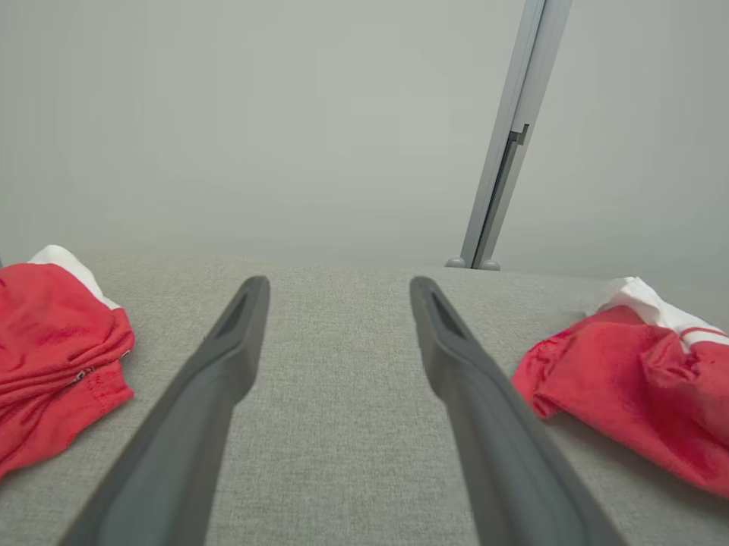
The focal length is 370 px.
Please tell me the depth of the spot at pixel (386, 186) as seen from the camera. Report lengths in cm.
Depth: 67.2 centimeters.
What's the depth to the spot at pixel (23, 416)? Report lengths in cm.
The depth is 17.9 centimeters.
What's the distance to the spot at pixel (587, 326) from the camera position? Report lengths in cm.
It's 27.7 centimeters away.
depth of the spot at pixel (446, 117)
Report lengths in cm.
The depth is 61.9 centimeters.
